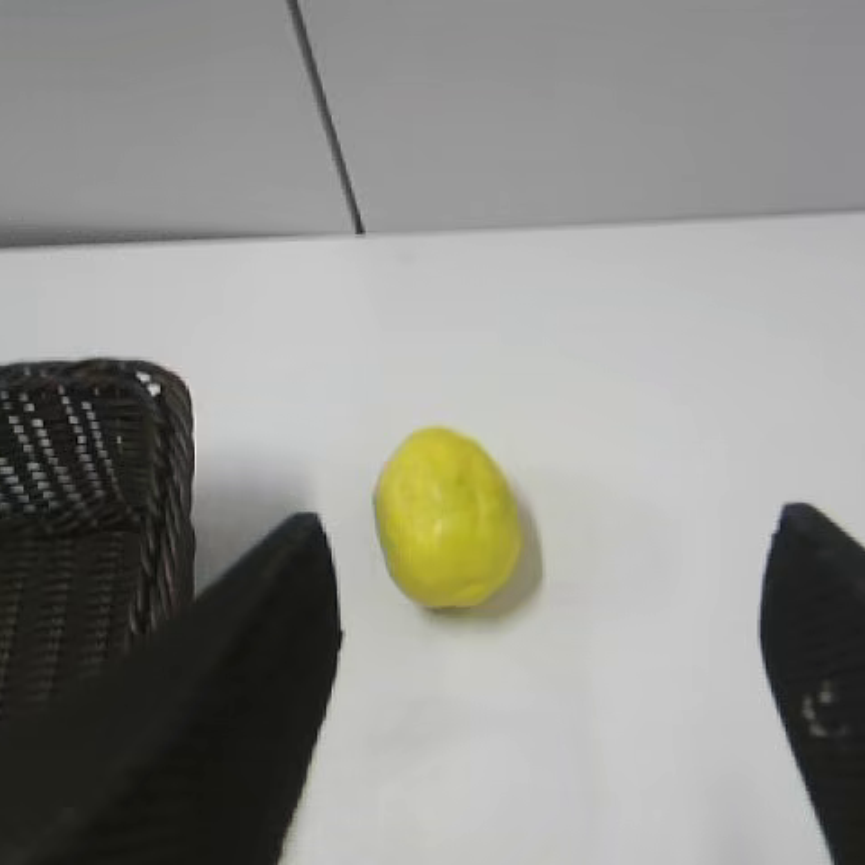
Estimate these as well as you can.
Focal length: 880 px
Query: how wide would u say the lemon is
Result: 0.059m.
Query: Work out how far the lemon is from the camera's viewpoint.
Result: 0.357m.
